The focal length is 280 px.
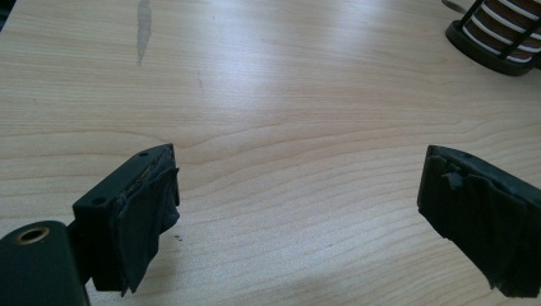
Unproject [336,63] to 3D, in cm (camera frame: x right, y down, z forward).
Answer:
(5.6, -7.5, 23.3)

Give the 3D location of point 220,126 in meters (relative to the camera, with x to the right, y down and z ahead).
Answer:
(-0.028, -0.014, 0.155)

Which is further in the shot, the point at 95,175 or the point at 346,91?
the point at 346,91

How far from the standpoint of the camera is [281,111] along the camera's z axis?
0.176 m

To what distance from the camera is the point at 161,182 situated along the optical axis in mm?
81

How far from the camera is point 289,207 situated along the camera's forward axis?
13.4cm

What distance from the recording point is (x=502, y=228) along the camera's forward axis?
6.5 cm

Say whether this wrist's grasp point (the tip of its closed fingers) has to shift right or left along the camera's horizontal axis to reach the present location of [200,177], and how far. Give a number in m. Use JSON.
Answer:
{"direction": "left", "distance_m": 0.043}

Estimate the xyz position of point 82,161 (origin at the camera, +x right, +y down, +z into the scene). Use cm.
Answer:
(-8.3, 0.4, 12.2)

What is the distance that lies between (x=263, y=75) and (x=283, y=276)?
13.4 centimetres

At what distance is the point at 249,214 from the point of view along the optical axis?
0.126m

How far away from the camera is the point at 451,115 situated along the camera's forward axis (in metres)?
0.228

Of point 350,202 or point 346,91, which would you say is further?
point 346,91

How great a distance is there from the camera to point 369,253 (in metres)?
0.129

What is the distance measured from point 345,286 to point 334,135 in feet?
0.293

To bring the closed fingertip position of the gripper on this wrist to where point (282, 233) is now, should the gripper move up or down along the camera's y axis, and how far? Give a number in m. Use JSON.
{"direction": "down", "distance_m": 0.030}

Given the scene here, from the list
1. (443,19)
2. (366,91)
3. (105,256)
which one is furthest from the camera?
(443,19)

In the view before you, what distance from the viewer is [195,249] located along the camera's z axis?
4.36 inches

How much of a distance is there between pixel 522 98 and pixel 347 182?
27.2cm

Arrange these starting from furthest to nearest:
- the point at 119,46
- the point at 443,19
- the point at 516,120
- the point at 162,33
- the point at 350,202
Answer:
the point at 443,19
the point at 516,120
the point at 162,33
the point at 119,46
the point at 350,202

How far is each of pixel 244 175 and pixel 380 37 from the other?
24.3 centimetres

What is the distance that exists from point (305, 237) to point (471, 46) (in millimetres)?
335

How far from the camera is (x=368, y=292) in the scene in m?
0.117

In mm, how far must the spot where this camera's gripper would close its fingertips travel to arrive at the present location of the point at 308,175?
38

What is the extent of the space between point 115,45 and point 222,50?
0.070 m

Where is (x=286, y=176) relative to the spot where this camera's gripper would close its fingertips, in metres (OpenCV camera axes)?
(-0.002, 0.006, 0.033)
